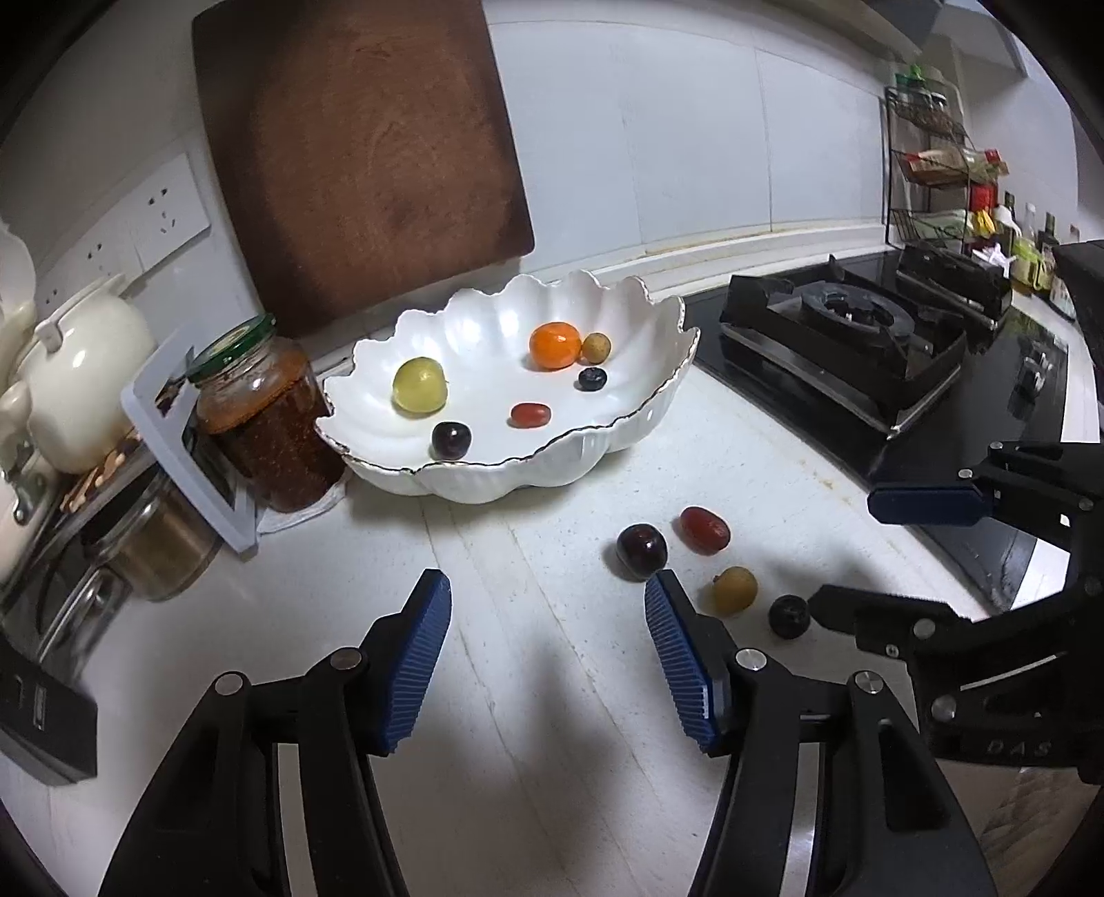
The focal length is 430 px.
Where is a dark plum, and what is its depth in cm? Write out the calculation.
Pixel: (642, 548)
Edges: (626, 566), (660, 532)
Apparent span = √((660 - 626)² + (566 - 532)²) = 48 px
Real span ≈ 2.4 cm
Depth = focal length · real span / apparent span = 430 · 2.4 / 48 = 21.5 cm
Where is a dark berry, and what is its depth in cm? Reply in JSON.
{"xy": [789, 615], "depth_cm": 16.7}
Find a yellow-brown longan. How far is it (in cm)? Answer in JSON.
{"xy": [735, 590], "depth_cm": 17.9}
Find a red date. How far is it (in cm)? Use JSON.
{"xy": [706, 530], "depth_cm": 21.1}
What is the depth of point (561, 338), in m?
0.347
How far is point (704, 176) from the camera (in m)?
0.424
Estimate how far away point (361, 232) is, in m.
0.307
